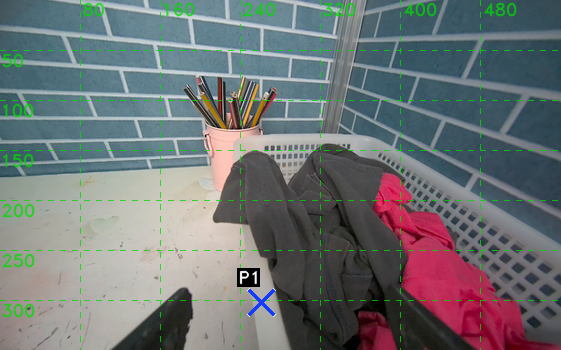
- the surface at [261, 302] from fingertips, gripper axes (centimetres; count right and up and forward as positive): [-1.3, -2.8, 1.5]
